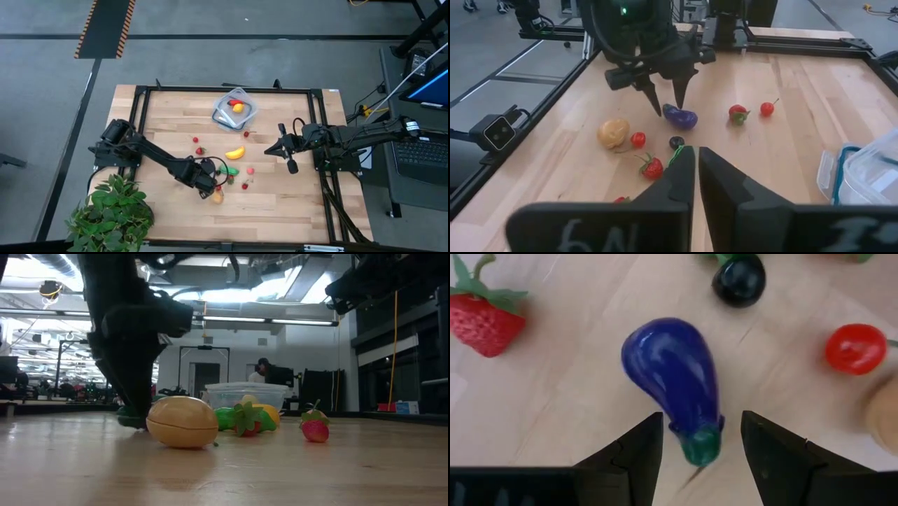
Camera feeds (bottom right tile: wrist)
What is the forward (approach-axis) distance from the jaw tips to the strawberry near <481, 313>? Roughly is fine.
approximately 1 cm
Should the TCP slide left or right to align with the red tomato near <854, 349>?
right
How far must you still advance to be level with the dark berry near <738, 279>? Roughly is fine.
approximately 2 cm
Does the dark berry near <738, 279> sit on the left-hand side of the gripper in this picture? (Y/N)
N
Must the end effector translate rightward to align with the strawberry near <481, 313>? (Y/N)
N
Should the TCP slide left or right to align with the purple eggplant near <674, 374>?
left
